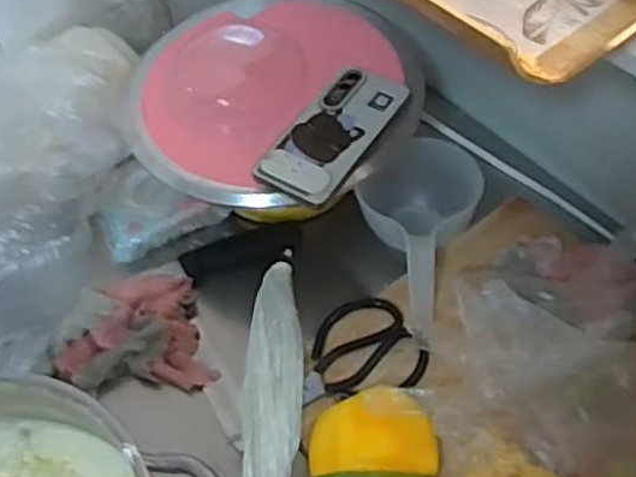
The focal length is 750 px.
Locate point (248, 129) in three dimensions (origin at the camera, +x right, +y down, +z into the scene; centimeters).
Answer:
(-6.9, -10.8, 73.4)

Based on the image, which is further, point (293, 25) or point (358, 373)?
point (293, 25)

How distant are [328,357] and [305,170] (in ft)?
0.561

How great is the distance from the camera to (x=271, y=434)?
1.992 ft

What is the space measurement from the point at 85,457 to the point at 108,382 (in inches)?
5.53

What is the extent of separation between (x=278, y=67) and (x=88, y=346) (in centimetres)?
32.8

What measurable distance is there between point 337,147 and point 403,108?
0.255ft

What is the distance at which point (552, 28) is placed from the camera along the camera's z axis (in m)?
0.514

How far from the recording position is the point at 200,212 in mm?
755

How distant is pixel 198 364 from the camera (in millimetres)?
702

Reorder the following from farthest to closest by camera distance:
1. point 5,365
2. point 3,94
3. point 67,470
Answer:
point 3,94 → point 5,365 → point 67,470

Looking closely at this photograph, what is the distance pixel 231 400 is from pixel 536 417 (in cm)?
26.8

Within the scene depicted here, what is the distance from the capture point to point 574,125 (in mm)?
734

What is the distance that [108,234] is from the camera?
2.547ft

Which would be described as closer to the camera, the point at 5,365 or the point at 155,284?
the point at 5,365

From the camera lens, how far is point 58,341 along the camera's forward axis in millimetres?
694

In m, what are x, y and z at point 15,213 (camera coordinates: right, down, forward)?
(-0.277, -0.023, 0.682)

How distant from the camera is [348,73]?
71.8cm

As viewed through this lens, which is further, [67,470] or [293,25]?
[293,25]

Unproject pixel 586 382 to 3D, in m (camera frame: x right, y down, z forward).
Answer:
(0.201, 0.108, 0.563)

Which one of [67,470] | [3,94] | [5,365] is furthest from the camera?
[3,94]

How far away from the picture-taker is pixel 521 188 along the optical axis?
0.803 metres

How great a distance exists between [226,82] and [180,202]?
0.129 metres
